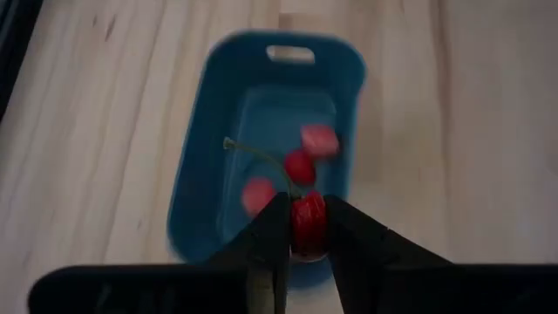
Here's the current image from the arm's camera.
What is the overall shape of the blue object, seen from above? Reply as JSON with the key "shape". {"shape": "rounded rectangle"}
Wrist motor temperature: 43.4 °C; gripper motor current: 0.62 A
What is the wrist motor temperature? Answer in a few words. 43.4 °C
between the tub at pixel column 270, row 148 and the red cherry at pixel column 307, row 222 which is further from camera tub
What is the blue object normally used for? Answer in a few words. Holding or carrying small items
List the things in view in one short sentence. A blue tub, red cherry-like fruit with a stem, some pinkish pieces, dark gripper fingers and a pale wooden surface are in view.
